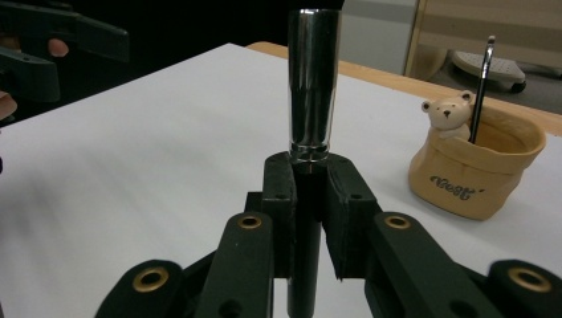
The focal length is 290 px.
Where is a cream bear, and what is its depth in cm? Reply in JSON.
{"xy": [449, 110], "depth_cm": 21.3}
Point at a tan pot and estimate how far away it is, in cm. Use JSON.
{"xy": [465, 175], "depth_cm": 22.6}
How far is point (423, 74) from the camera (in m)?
1.604
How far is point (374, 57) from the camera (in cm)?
151.3
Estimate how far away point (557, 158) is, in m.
0.305
